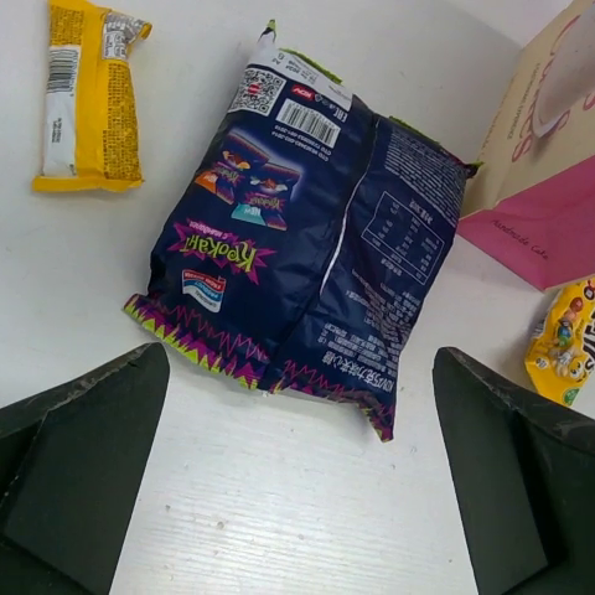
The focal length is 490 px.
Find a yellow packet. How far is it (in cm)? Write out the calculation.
Location: (89, 118)
Edge pixels: (46, 94), (133, 99)
Span in pixels = √((133 - 46)² + (99 - 94)²) = 87 px
Actual span ≈ 5.1 cm
Depth = focal length · actual span / span in pixels = 490 · 5.1 / 87 = 28.7 cm
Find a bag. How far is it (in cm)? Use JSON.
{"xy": [301, 248], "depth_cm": 27.6}
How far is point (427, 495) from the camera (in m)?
0.351
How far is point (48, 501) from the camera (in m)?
0.087
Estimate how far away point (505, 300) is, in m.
0.402
